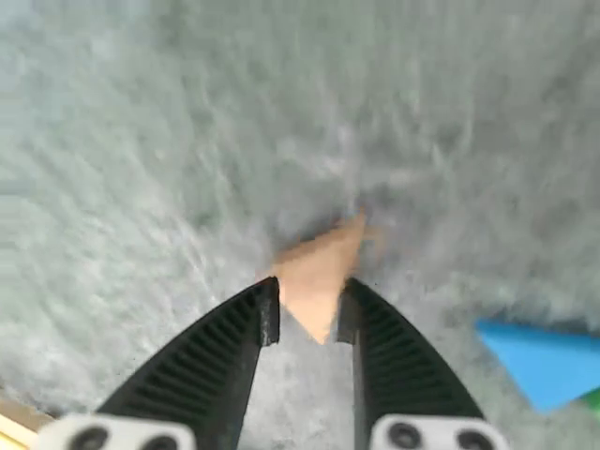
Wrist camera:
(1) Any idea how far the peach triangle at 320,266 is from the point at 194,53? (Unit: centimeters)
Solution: Approx. 7 centimeters.
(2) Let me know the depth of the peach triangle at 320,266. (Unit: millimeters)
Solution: Approx. 129 millimeters.
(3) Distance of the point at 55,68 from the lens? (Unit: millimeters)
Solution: Approx. 124 millimeters.
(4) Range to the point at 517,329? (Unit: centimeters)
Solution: Approx. 13 centimeters.
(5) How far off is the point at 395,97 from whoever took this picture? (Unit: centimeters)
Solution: Approx. 11 centimeters.
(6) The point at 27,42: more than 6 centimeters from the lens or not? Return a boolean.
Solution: True
